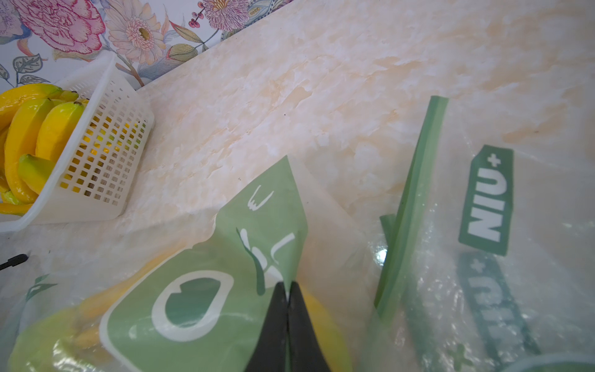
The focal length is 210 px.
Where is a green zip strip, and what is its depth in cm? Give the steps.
Position in the image: (418, 191)
Endpoints: (383, 323), (437, 96)
Size in the image = sqrt((437 - 383)**2 + (323 - 96)**2) = 233 px
Physical size ~ 16.7 cm
Depth = focal length * physical size / size in the image = 210 * 16.7 / 233 = 15.1 cm
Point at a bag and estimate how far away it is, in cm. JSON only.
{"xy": [486, 293], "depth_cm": 13.8}
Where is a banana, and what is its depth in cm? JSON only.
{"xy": [60, 121], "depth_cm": 27.0}
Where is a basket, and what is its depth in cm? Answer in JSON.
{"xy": [85, 190], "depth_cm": 27.9}
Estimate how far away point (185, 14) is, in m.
0.405
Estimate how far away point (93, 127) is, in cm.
29.0
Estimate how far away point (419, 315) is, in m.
0.147
